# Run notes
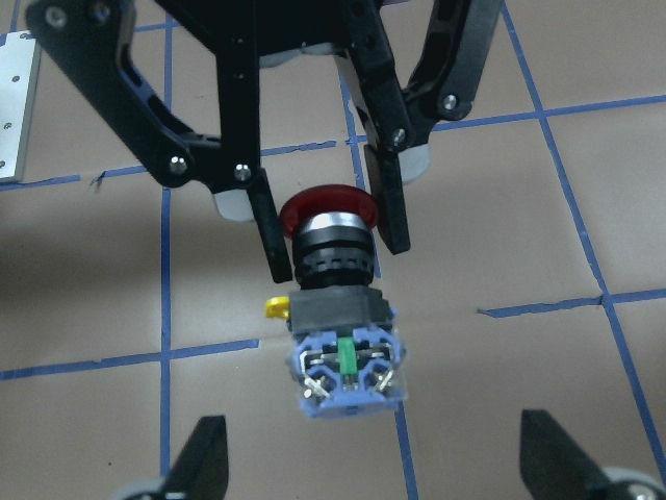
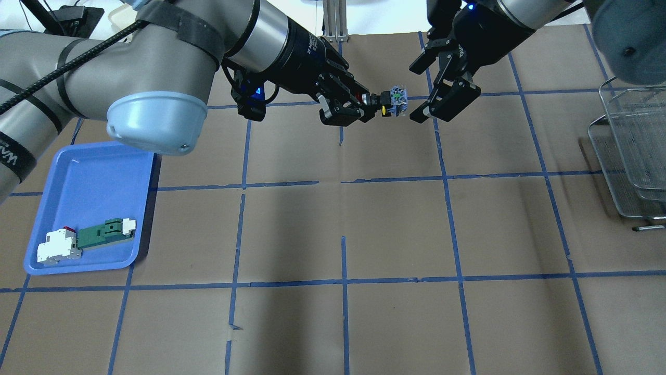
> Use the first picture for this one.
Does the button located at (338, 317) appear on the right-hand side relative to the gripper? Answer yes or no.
No
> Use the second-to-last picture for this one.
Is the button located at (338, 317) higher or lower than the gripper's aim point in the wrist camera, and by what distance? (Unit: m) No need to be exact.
Up: 0.04 meters
